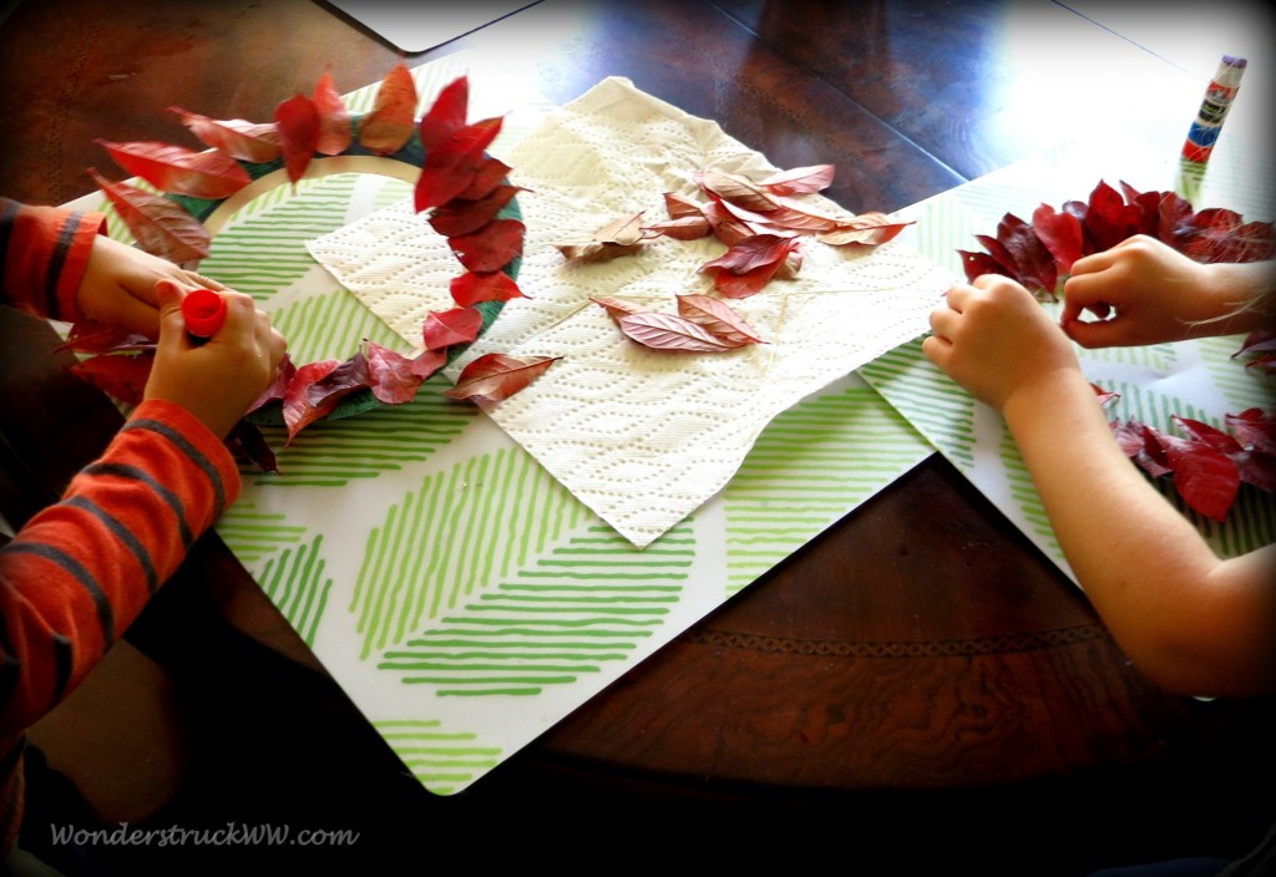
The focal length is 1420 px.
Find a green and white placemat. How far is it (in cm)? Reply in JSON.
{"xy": [484, 513], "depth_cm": 67.8}
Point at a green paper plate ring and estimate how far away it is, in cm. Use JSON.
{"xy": [323, 168], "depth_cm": 75.8}
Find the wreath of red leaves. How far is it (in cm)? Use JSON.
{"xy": [290, 146], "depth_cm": 73.8}
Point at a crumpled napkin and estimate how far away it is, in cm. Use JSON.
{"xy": [609, 379], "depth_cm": 73.1}
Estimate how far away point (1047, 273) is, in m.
0.771
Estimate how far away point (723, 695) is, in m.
0.621
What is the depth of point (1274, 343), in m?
0.743
